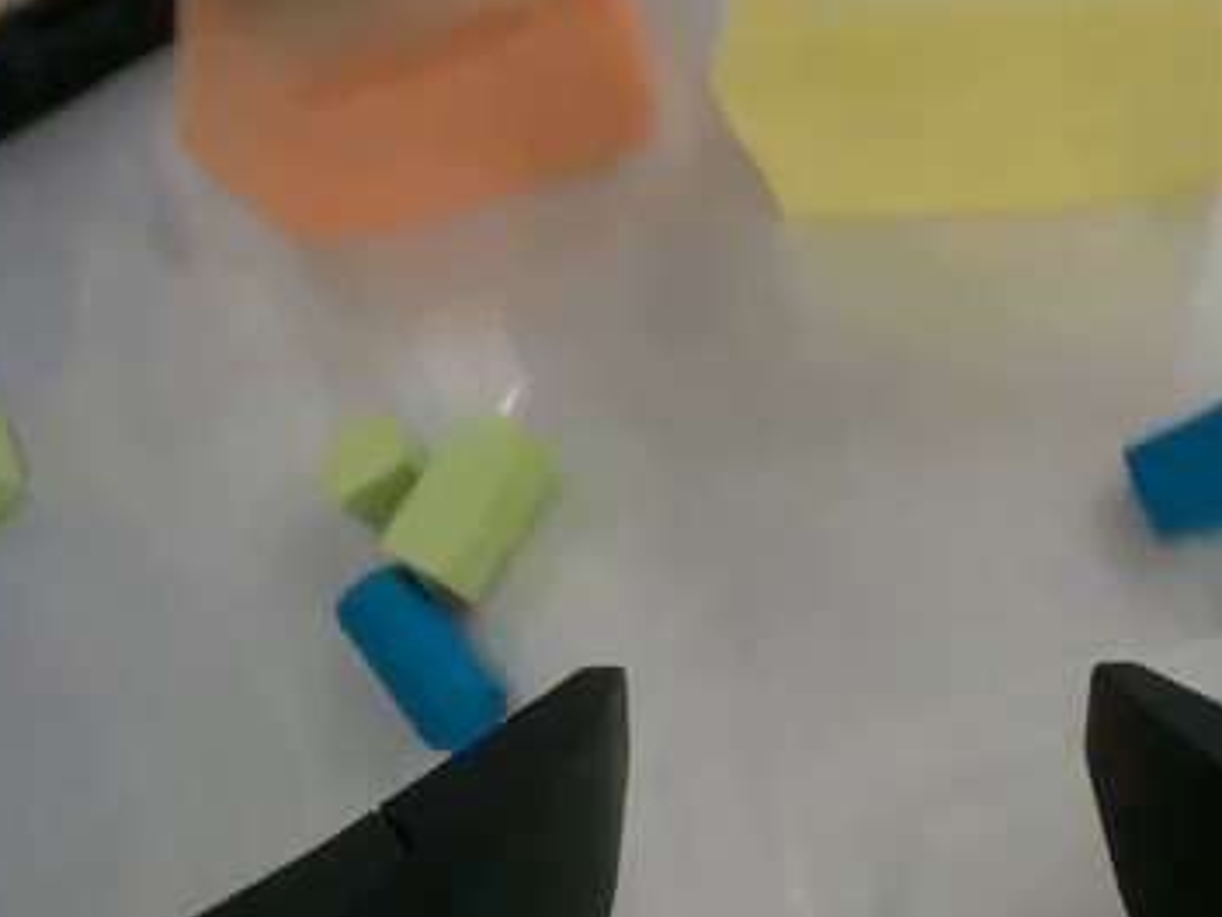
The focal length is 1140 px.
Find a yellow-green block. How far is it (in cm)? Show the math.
Position in the image: (463, 519)
Edge pixels: (425, 574), (524, 432)
Size in the image = sqrt((524 - 425)^2 + (574 - 432)^2) = 173 px
Physical size: about 5.9 cm
Depth = focal length * physical size / size in the image = 1140 * 5.9 / 173 = 38.9 cm
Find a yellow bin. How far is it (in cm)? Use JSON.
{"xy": [928, 8], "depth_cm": 44.4}
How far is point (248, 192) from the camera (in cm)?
44.6
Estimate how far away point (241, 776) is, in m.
0.39
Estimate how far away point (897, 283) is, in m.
0.42
